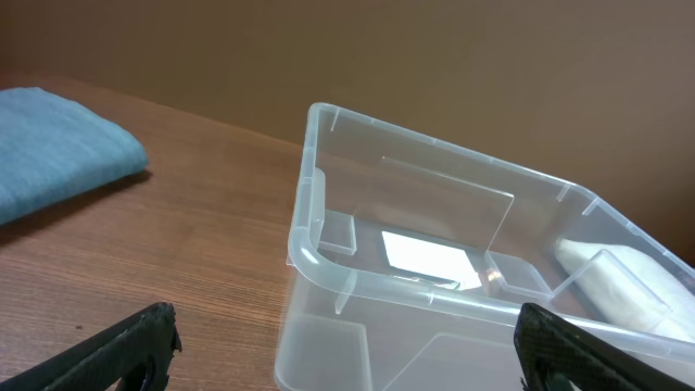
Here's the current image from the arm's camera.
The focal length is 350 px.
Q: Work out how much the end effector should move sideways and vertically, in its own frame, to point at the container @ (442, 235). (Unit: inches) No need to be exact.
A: right: 5 and down: 7
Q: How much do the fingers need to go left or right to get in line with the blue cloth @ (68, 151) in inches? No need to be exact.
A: left: 10
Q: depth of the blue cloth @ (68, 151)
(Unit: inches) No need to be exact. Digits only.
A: 13
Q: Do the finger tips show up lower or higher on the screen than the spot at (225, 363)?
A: higher
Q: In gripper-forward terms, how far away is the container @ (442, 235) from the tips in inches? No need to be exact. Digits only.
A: 13
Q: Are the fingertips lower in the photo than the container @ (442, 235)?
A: yes
